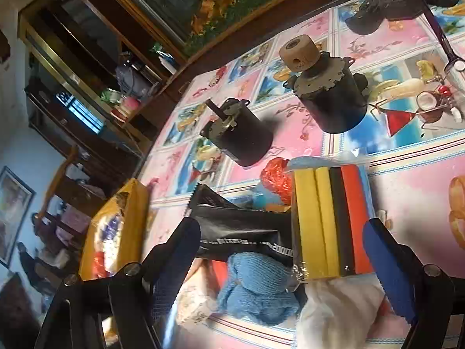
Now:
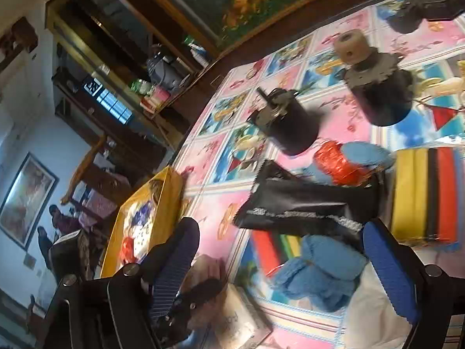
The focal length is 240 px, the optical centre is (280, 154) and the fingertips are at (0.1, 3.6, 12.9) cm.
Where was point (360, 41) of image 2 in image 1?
[307, 47]
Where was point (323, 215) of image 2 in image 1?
[256, 242]
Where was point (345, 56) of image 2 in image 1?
[291, 63]
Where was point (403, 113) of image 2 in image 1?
[356, 119]
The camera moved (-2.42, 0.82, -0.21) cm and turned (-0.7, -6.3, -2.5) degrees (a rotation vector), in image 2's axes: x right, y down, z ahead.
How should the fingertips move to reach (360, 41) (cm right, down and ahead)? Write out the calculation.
Match in image 1: (307, 47)
Lens distortion: too large to triangulate
Estimated depth ~ 19.3 cm
Right of the camera ~ 7.3 cm
Down from the camera ~ -10.3 cm
Offset = (right, down, depth) - fingertips = (7.3, -10.3, 19.3) - (0.1, 3.6, 12.9) = (7.2, -13.9, 6.4) cm
Would closing now pinch that exact spot? no
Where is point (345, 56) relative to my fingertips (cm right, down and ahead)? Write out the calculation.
Match in image 1: (291, 63)
Lens distortion: too large to triangulate
Estimated depth ~ 20.8 cm
Right of the camera ~ 6.1 cm
Down from the camera ~ -9.3 cm
Offset = (right, down, depth) - fingertips = (6.1, -9.3, 20.8) - (0.1, 3.6, 12.9) = (6.0, -12.9, 7.9) cm
Would closing now pinch that exact spot? no
